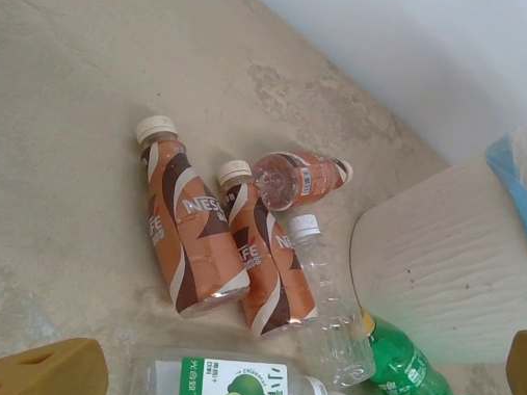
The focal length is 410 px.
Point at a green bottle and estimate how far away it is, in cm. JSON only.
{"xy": [405, 377], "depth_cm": 41.0}
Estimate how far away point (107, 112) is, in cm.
34.1
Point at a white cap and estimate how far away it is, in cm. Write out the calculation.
Location: (154, 124)
Edge pixels: (136, 132), (172, 122)
Span in pixels = sqrt((172 - 136)**2 + (132 - 122)**2) = 37 px
Real span ~ 3.0 cm
Depth = focal length * real span / span in pixels = 410 * 3.0 / 37 = 33.2 cm
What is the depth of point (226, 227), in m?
0.311
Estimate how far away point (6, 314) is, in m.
0.243
